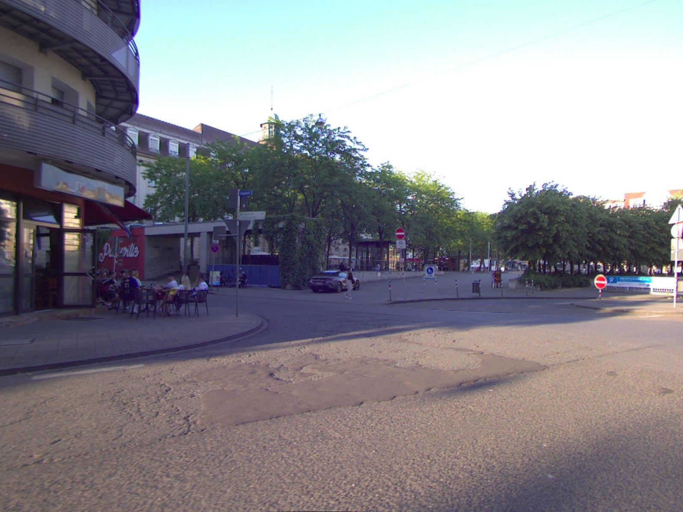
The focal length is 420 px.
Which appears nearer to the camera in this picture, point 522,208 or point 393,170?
point 522,208

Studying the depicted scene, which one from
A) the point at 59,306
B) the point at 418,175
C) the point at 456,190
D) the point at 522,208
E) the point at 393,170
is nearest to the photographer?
the point at 59,306

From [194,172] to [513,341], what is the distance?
142ft

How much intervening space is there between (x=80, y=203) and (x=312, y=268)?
19.1 metres

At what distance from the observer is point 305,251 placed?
99.4 ft

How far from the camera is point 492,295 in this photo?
76.8 feet

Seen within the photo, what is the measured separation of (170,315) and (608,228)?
37039 mm

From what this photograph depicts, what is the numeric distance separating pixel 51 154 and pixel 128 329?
176 inches

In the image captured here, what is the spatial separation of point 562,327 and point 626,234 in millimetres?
34252

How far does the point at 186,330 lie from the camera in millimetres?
9364

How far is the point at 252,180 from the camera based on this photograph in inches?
1636

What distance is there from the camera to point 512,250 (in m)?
31.3

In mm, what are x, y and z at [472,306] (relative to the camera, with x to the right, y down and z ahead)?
(5309, 1977, 17414)

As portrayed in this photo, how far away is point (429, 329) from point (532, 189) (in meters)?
26.4

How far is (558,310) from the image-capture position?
15564 mm

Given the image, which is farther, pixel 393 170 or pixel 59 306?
pixel 393 170

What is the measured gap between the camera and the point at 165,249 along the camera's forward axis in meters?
41.1

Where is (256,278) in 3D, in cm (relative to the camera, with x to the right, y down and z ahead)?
(-632, 162, 3088)

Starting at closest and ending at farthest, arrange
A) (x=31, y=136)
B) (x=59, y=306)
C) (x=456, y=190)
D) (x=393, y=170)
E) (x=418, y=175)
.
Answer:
(x=31, y=136) < (x=59, y=306) < (x=393, y=170) < (x=418, y=175) < (x=456, y=190)

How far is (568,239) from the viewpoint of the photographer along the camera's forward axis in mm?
30022

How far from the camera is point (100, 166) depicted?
1077cm

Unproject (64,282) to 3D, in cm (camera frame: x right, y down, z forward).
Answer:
(-800, 72, 1175)

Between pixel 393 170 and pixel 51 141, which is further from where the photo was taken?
pixel 393 170
